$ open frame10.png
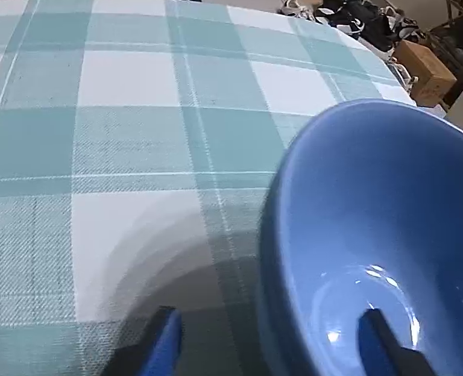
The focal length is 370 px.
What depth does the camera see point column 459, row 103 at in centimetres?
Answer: About 126.8 centimeters.
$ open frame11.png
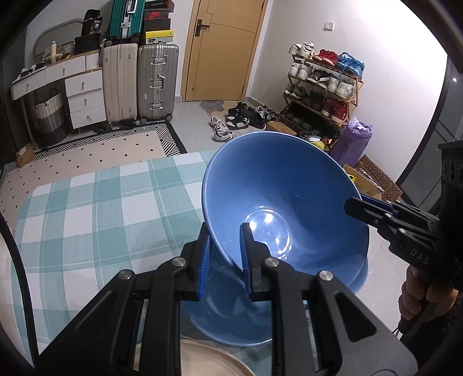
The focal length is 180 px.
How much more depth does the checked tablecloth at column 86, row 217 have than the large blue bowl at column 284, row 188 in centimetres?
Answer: That's about 12.1 centimeters.
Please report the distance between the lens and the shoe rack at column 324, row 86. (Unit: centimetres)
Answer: The depth is 131.7 centimeters.
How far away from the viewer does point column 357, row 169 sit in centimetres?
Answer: 143.3 centimeters or so.
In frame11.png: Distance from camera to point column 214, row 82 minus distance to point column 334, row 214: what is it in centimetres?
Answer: Around 206.9 centimeters deeper.
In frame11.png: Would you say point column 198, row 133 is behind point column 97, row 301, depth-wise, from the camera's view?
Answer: yes
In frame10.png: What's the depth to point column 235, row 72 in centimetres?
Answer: It's 35.5 centimeters away.
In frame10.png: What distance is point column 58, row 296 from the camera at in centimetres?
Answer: Around 18.3 centimeters.
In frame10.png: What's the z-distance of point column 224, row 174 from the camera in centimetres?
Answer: Close to 27.0 centimeters.
